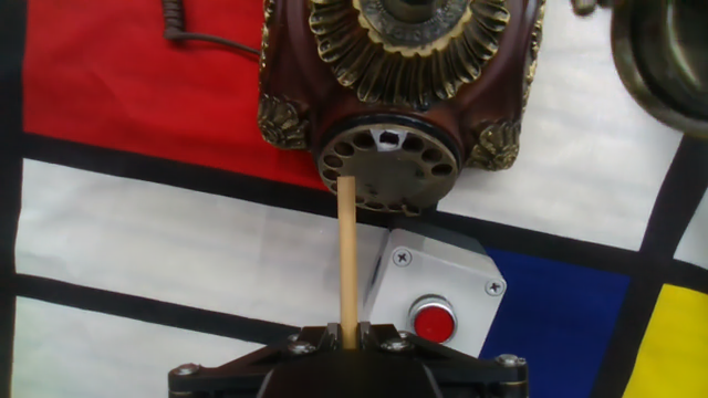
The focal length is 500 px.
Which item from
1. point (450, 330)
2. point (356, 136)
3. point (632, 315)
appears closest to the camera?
point (356, 136)

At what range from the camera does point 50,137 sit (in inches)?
15.18

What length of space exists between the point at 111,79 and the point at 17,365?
10.41 inches

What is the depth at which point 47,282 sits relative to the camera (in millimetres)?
412

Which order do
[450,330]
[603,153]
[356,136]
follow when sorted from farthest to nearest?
[603,153] > [450,330] > [356,136]

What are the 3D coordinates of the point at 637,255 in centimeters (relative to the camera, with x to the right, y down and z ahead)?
(21.5, 4.7, 38.6)

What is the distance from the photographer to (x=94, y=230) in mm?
401

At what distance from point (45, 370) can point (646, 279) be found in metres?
0.50

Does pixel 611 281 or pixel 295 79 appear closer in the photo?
pixel 295 79

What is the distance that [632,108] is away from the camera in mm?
362

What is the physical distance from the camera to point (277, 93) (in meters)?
0.32

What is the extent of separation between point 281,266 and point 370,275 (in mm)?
71

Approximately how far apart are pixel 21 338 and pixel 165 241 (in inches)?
6.24

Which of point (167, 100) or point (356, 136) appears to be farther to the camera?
point (167, 100)

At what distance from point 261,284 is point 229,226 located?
5.4cm

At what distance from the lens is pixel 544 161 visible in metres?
0.37

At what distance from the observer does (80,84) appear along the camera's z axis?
1.233ft

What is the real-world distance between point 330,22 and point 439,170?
10.3 cm

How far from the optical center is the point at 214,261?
0.40 meters

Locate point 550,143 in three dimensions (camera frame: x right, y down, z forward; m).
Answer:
(0.143, -0.038, 0.370)

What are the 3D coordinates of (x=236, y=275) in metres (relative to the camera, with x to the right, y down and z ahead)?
(-0.098, 0.066, 0.405)

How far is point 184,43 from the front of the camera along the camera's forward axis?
36.7cm

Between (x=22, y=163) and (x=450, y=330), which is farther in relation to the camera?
(x=22, y=163)
